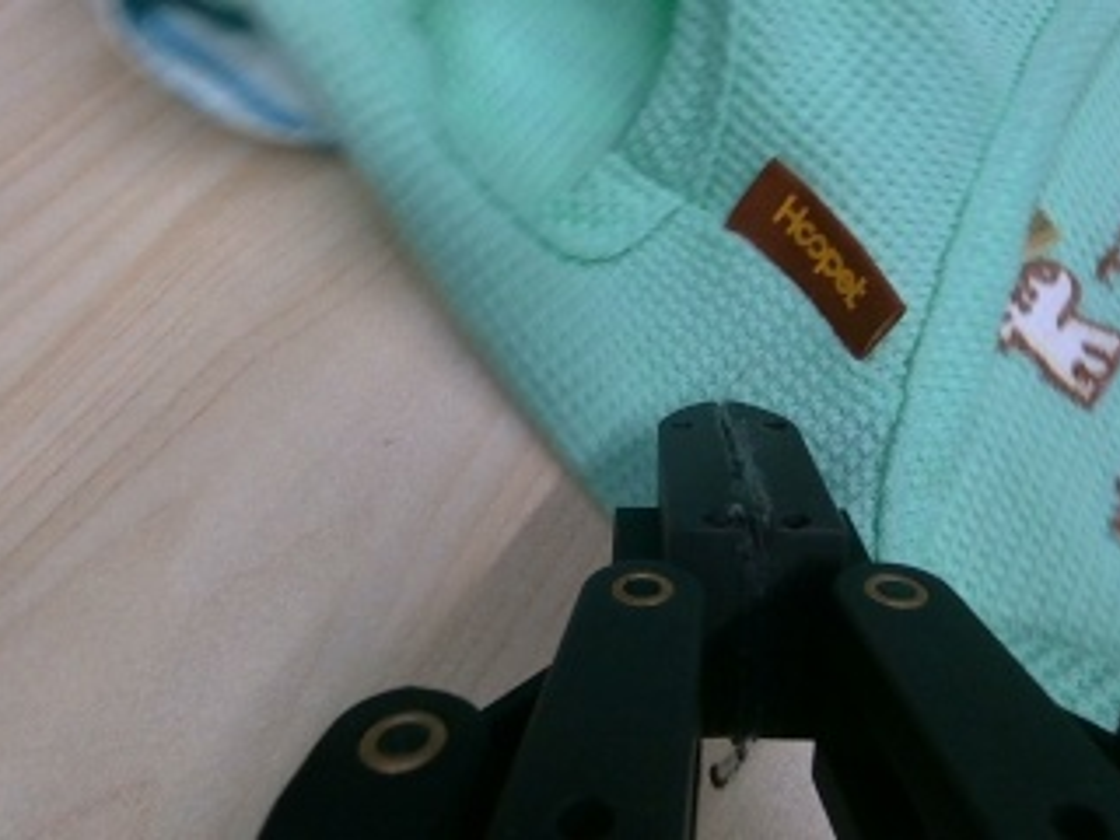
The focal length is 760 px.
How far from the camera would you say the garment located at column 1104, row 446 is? 10 centimeters
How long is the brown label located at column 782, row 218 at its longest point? 3 centimeters
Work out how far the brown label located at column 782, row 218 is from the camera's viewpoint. 10 centimeters
